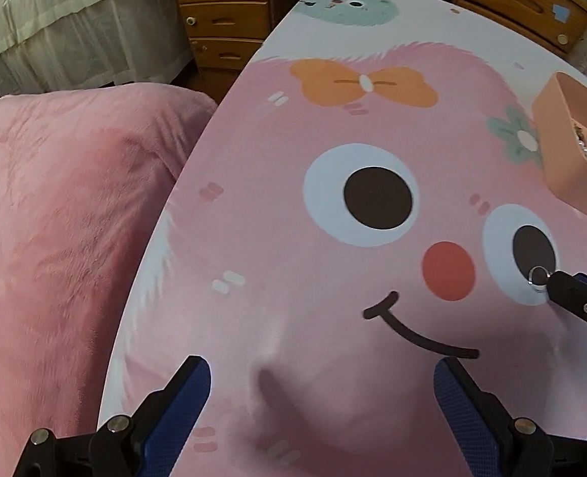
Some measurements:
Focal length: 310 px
Q1. Give me the depth of the tabletop at (321, 248). A rough figure will do. Write numbers in words.
A1. sixteen centimetres

Q2. Length of the straight line joining the spot at (305, 128) and the tabletop at (321, 248)? A rough figure will do. Write numbers in words.
A2. eight centimetres

Q3. Estimate depth: the spot at (199, 456). A rough figure will do. Write numbers in words.
A3. thirteen centimetres

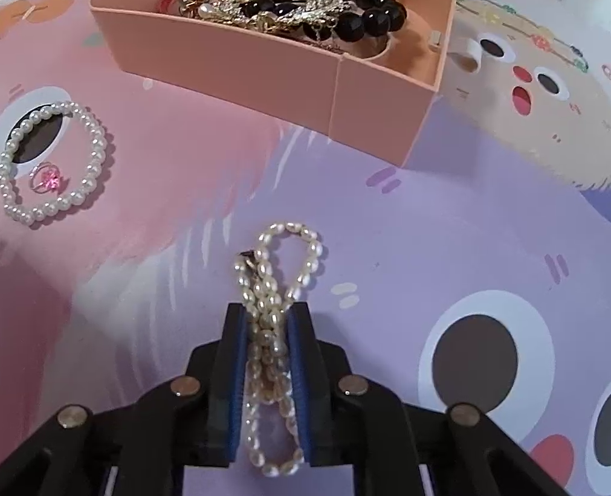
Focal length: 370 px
Q4. Give me the depth of the spot at (229, 32). A rough figure will do. Write numbers in words.
A4. twelve centimetres

Q5. Length of the straight line joining the spot at (72, 290) and the spot at (355, 250)? A rough figure will do. Write numbers in words.
A5. twelve centimetres

Q6. Estimate depth: the spot at (72, 290). A rough figure will do. Write numbers in words.
A6. thirteen centimetres

